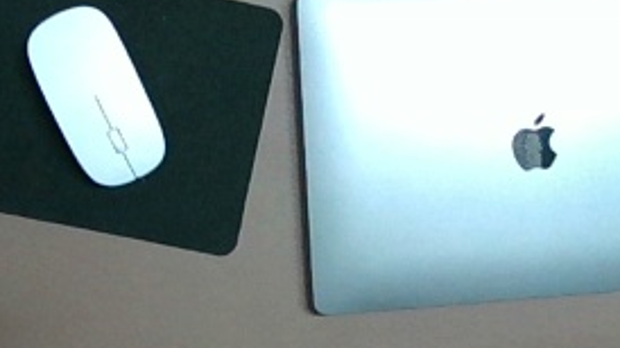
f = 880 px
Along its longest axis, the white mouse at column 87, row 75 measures 11.0 centimeters.
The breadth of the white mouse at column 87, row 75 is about 5.7 centimeters.
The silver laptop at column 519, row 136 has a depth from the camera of 57.6 centimeters.
